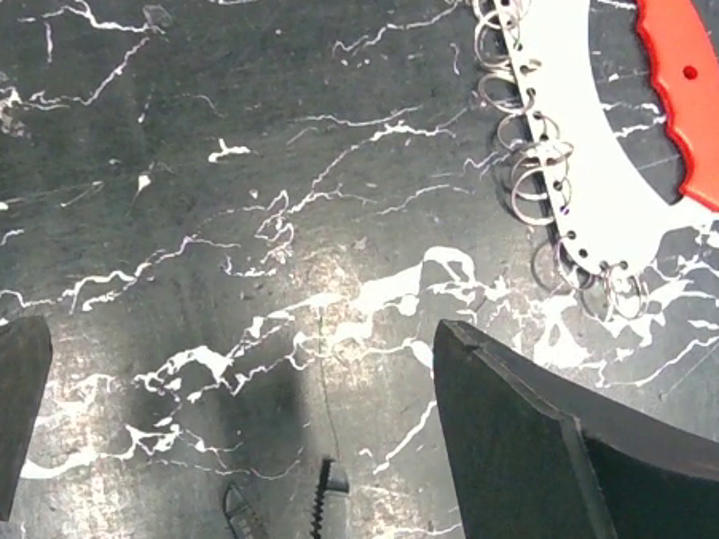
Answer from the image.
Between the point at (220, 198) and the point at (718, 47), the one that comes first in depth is the point at (220, 198).
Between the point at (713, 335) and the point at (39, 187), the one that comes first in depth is the point at (39, 187).
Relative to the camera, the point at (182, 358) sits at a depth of 25.3 centimeters.
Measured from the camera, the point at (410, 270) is 27.5 centimeters away.
